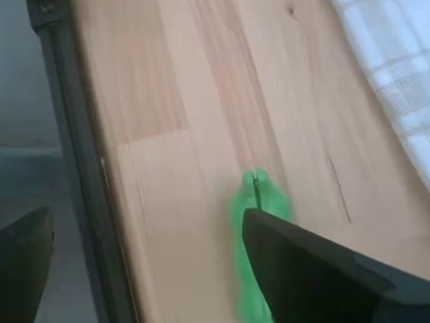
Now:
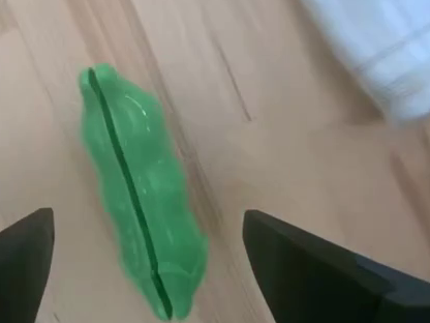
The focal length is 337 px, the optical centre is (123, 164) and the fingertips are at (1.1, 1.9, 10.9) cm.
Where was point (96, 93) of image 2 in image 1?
[254, 188]
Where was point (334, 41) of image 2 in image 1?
[427, 179]
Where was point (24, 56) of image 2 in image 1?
[189, 148]
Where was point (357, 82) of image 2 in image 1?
out of view
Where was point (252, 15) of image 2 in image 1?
[361, 148]
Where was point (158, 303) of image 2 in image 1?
out of view
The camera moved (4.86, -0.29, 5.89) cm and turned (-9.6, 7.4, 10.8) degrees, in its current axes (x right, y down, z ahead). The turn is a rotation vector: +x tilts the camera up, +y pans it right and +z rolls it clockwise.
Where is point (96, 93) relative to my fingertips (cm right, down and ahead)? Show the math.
Match in image 1: (254, 188)
Lens distortion: small
With the camera's turn undone = (254, 188) rotated by (9.6, -7.4, -10.8) degrees = (204, 112)
Shift in x = 204 - 96 = 108 px
Pixels from centre = 204 - 123 = 81 px
Depth = (focal length · move right - pixels from centre · move ahead) / shift = (337 · 4.86 - 81 · 5.89) / 108 = (1637.82 - 477.09) / 108 = 1160.73 / 108 = 10.7 cm
Right of the camera = (x - centre x) · depth / focal length = (96 - 123) · 10.7 / 337 = -0.9 cm
Down from the camera = (y - centre y) · depth / focal length = (93 - 164) · 10.7 / 337 = -2.3 cm
From the fingertips = (right, down, depth) - fingertips = (-0.9, -2.3, 10.7) - (1.1, 1.9, 10.9) = (-2.0, -4.2, -0.2) cm
Would the fingertips close on that exact spot? no
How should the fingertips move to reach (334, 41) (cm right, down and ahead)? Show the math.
Match in image 1: (427, 179)
Lens distortion: small
With the camera's turn undone = (427, 179) rotated by (9.6, -7.4, -10.8) degrees = (354, 75)
Shift in y = 75 - 41 = 34 px
Pixels from centre = 75 - 164 = -89 px
Depth = (focal length · move down - pixels from centre · move ahead) / shift = (337 · (-0.29) - (-89) · 5.89) / 34 = (-97.73 - (-524.21)) / 34 = 426.48 / 34 = 12.5 cm
Right of the camera = (x - centre x) · depth / focal length = (334 - 123) · 12.5 / 337 = 7.8 cm
Down from the camera = (y - centre y) · depth / focal length = (41 - 164) · 12.5 / 337 = -4.6 cm
From the fingertips = (right, down, depth) - fingertips = (7.8, -4.6, 12.5) - (1.1, 1.9, 10.9) = (6.7, -6.5, 1.6) cm
Would the fingertips close on that exact spot? no
